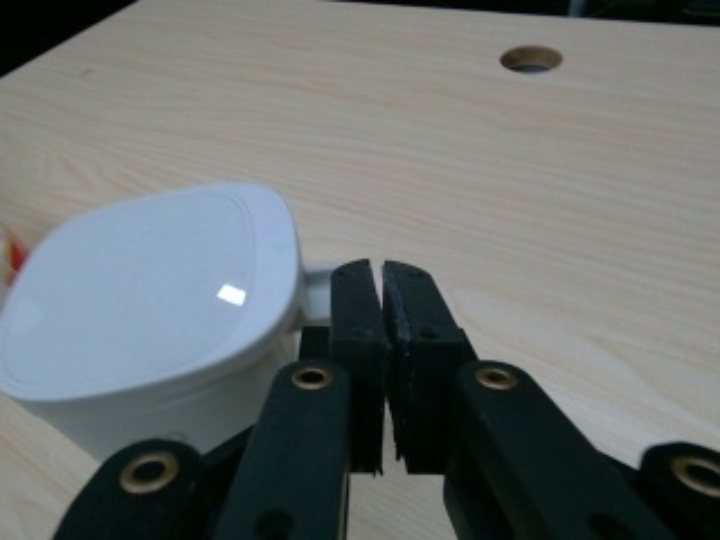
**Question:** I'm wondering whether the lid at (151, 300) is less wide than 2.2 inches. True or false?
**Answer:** False.

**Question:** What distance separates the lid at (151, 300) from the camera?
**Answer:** The lid at (151, 300) sits about 5.3 inches away.

